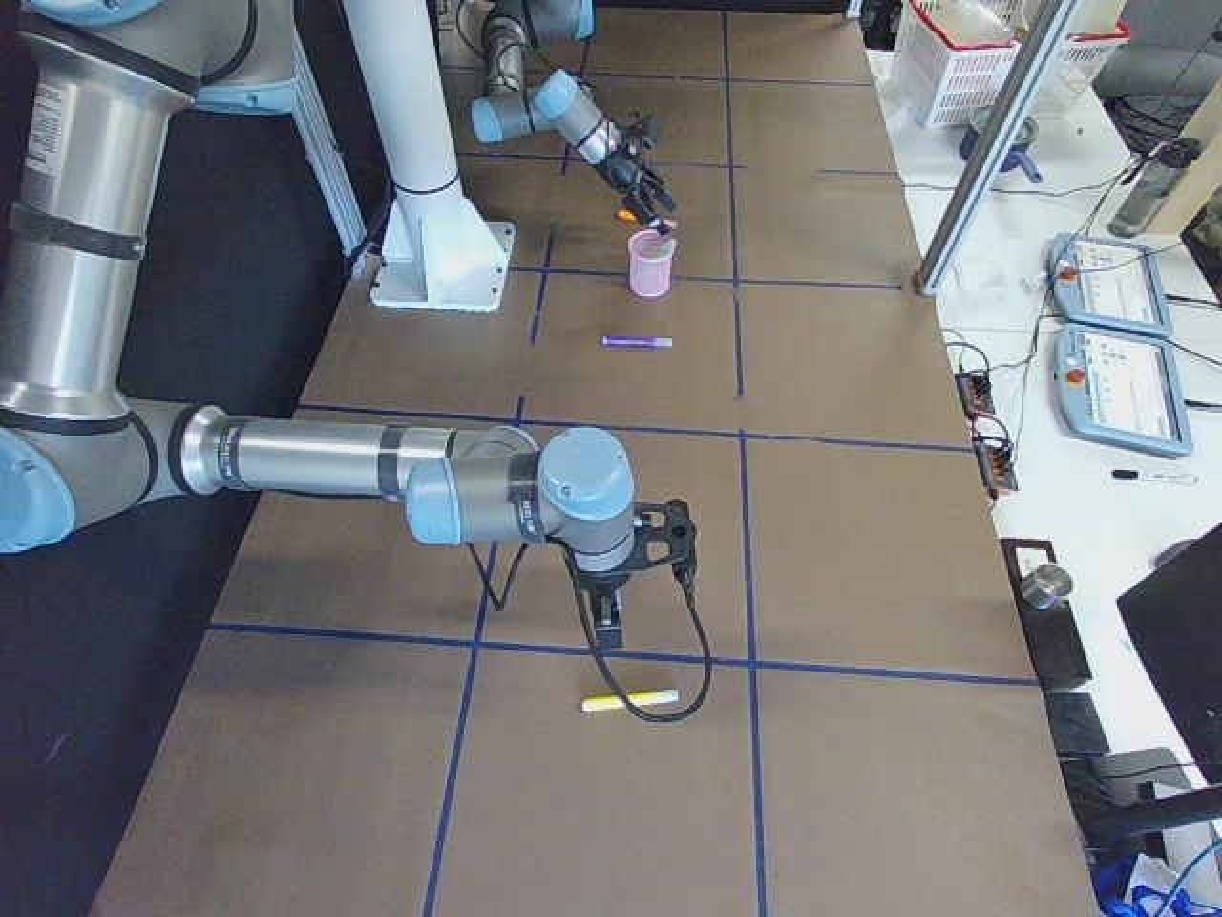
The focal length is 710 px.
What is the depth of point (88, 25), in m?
0.503
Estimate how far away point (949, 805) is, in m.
0.902
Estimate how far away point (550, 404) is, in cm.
127.4
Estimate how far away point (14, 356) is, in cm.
56.5
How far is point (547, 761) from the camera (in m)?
0.932
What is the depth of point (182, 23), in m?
0.538
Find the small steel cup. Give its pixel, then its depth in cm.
(1045, 585), 108.4 cm
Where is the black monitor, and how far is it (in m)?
(1173, 616), 0.909 m
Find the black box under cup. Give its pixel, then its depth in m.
(1053, 637), 1.068 m
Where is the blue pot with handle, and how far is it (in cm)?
(1018, 155), 176.5 cm
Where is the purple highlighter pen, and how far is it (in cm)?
(610, 339), 136.0 cm
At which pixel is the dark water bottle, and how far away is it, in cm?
(1159, 169), 161.7 cm
